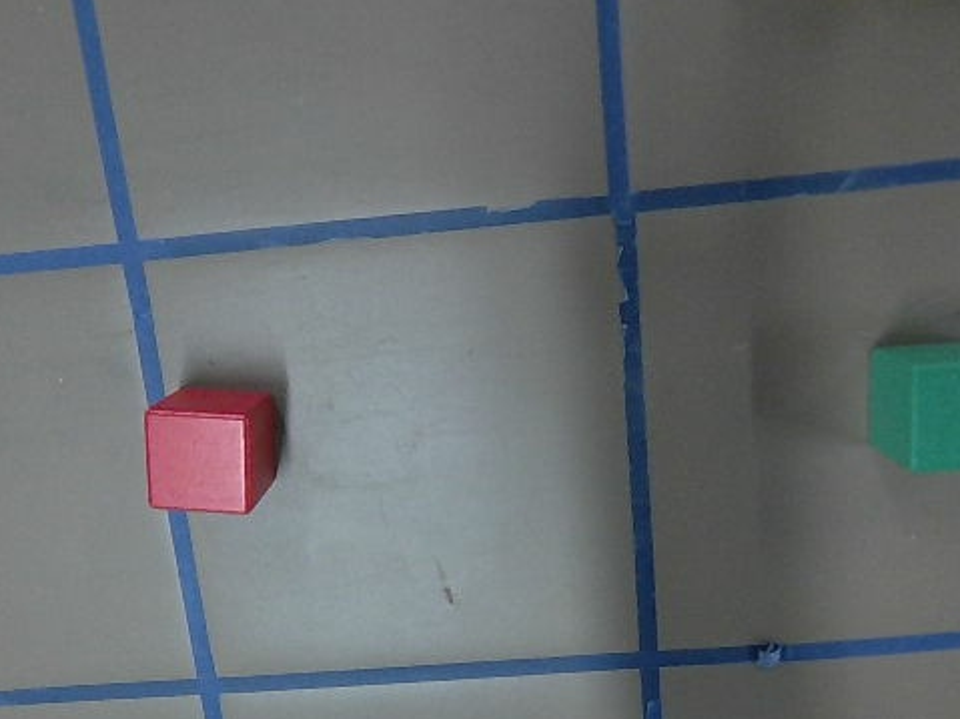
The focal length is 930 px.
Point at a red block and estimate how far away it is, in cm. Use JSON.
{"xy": [211, 437], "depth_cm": 42.6}
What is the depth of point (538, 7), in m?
0.42
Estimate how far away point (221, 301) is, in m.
0.46
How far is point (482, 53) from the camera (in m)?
0.42
